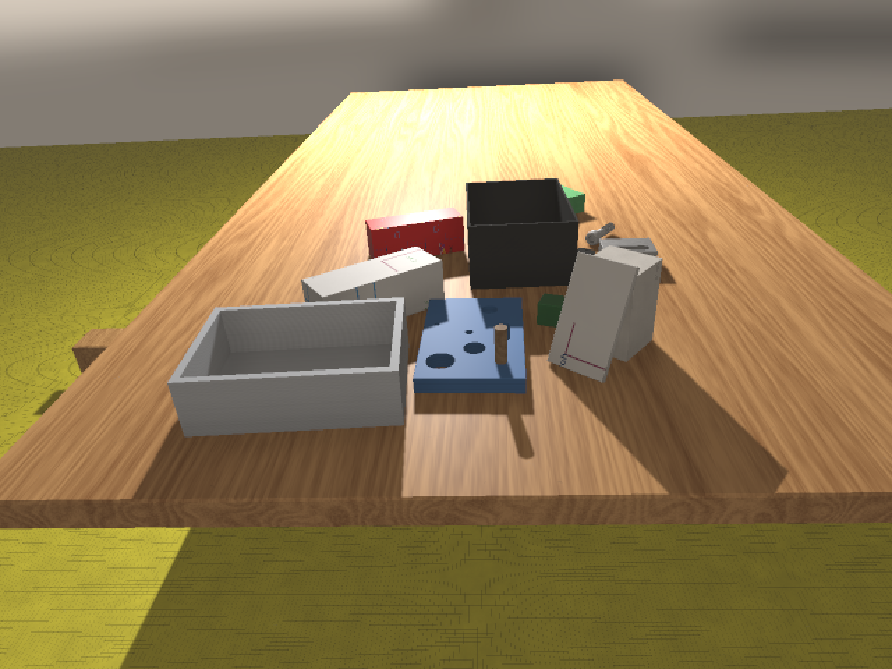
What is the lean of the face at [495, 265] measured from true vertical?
0 degrees

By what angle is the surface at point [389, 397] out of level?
90 degrees

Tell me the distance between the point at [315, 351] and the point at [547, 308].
0.240 meters

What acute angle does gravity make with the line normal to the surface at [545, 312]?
89 degrees

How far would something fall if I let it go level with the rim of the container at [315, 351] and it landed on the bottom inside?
0.048 meters

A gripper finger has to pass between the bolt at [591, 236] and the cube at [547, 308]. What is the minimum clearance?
0.203 meters

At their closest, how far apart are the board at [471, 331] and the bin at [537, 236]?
0.053 meters

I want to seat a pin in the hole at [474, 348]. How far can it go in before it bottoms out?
0.010 meters

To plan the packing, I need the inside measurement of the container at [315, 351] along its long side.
0.172 meters

